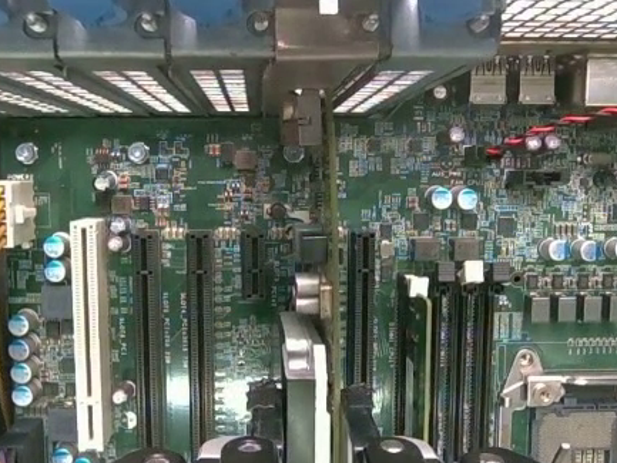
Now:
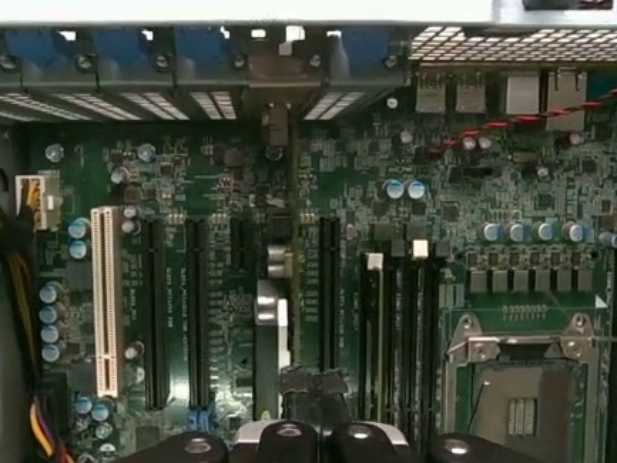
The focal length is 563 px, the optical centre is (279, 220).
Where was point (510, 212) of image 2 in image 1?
[579, 226]
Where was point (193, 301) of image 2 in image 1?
[195, 332]
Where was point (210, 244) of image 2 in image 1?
[216, 264]
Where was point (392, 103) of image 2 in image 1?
[440, 92]
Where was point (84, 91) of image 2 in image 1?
[41, 68]
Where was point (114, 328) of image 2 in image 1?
[99, 365]
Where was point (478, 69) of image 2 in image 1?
[549, 49]
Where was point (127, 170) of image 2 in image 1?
[115, 174]
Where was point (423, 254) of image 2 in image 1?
[478, 278]
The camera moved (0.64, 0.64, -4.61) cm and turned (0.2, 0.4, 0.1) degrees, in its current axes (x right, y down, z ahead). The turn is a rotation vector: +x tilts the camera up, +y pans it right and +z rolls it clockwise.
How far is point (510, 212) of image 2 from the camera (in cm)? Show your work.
In image 1: (579, 226)
Lens distortion: small
With the camera's turn undone = (579, 226) rotated by (-0.2, -0.4, -0.1) degrees = (574, 227)
Parallax in x = 574 - 510 = 64 px
Pixels from centre = 574 - 279 = 295 px
Depth = (focal length * move right - pixels from centre * move ahead) / parallax = (563 * 0.64 - 295 * (-4.61)) / 64 = (360.32 - (-1359.95)) / 64 = 1720.27 / 64 = 26.9 cm
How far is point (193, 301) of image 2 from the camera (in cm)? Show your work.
In image 1: (195, 332)
Lens distortion: small
With the camera's turn undone = (195, 332) rotated by (-0.2, -0.4, -0.1) degrees = (191, 334)
Parallax in y = 334 - 301 = 33 px
Pixels from centre = 334 - 220 = 114 px
Depth = (focal length * move down - pixels from centre * move ahead) / parallax = (563 * 0.64 - 114 * (-4.61)) / 33 = (360.32 - (-525.54)) / 33 = 885.86 / 33 = 26.8 cm
